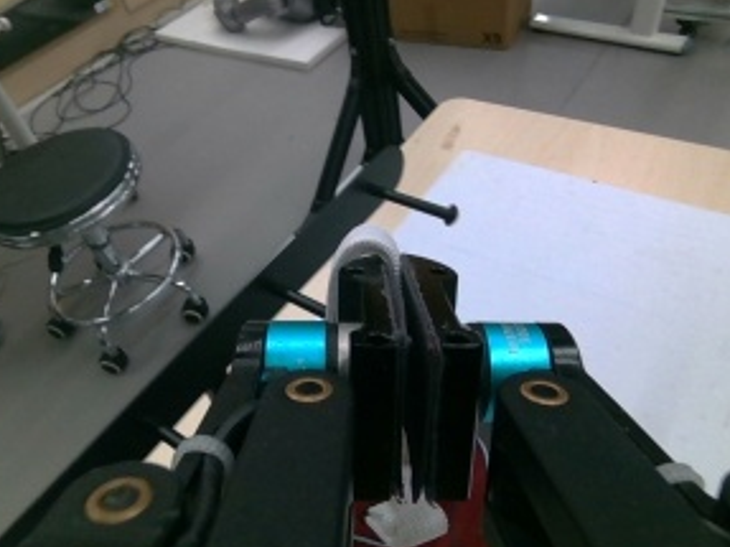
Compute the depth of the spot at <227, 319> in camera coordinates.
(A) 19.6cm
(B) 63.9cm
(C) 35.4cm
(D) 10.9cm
A
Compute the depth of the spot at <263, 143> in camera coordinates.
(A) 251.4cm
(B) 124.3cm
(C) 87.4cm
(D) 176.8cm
D
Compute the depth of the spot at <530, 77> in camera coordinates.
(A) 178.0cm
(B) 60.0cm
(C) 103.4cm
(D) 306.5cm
A
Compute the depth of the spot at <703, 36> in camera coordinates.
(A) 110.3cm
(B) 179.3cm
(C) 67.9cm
B
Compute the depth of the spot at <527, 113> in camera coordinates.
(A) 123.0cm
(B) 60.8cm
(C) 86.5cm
B
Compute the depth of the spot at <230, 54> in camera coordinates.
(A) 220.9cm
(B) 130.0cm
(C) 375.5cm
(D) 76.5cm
A
